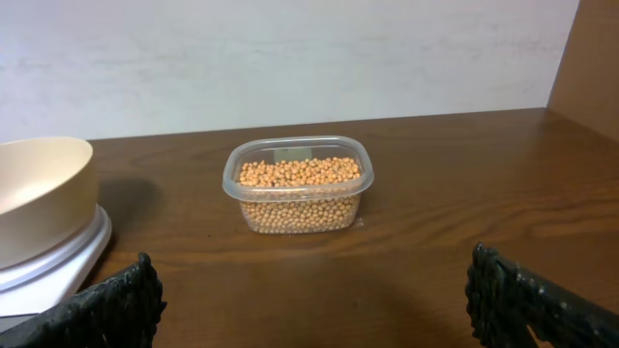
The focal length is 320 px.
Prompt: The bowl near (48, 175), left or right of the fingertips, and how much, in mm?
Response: Left by 299 mm.

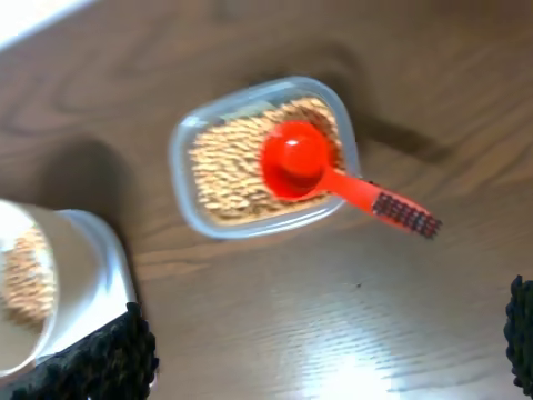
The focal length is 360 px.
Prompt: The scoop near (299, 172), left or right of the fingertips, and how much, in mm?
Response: Left by 16 mm.

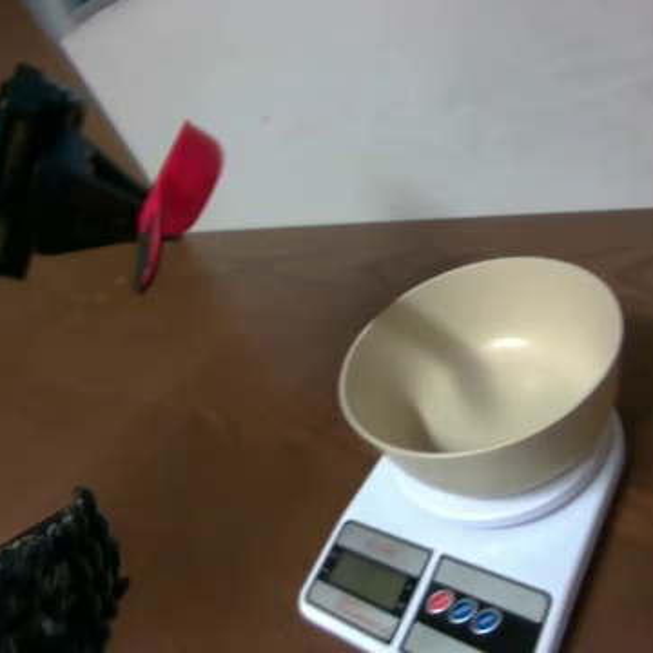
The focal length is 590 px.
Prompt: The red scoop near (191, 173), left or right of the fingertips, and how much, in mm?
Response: Left by 102 mm.

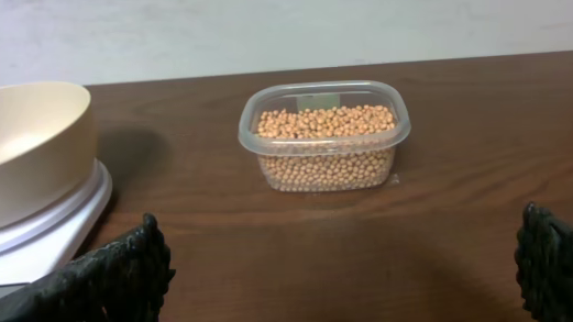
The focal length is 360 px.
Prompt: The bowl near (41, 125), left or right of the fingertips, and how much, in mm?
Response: Left by 299 mm.

